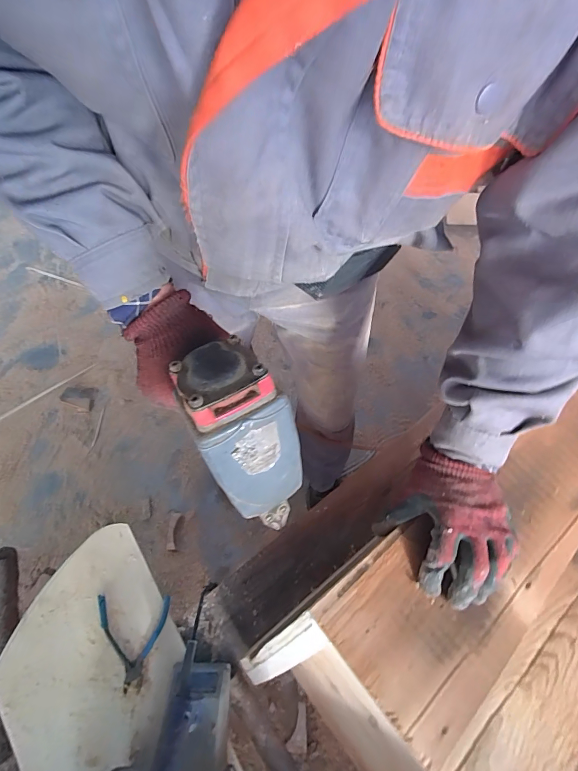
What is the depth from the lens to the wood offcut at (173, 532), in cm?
116.4
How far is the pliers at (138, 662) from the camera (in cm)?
56.2
